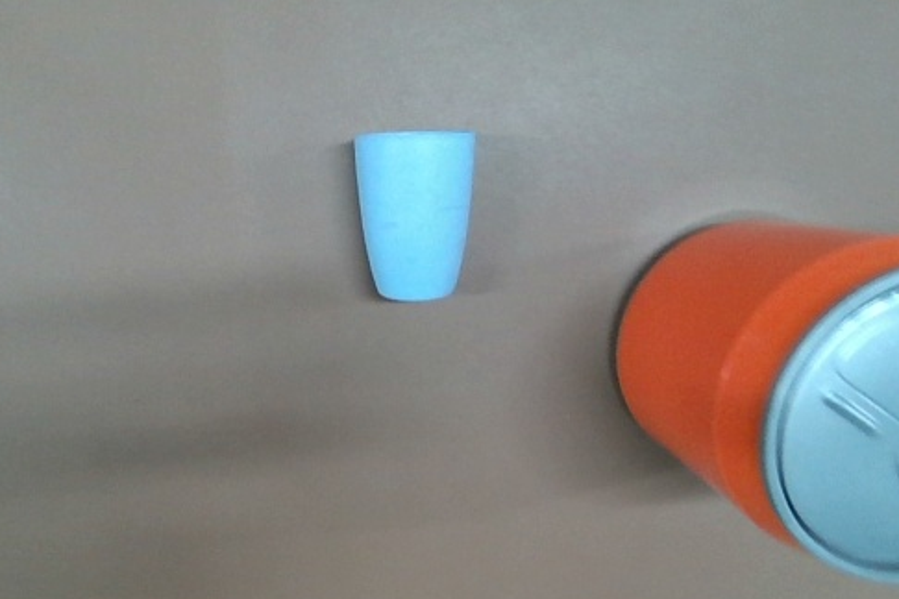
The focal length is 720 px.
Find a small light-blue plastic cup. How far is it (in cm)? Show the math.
Location: (411, 174)
Edge pixels: (415, 132), (415, 300)
Apparent size = 300 - 132 = 168 px
True size ≈ 10.7 cm
Distance from the camera = focal length * true size / apparent size = 720 * 10.7 / 168 = 45.9 cm
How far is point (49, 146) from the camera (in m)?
0.49
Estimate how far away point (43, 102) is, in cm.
48.2
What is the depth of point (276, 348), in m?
0.53
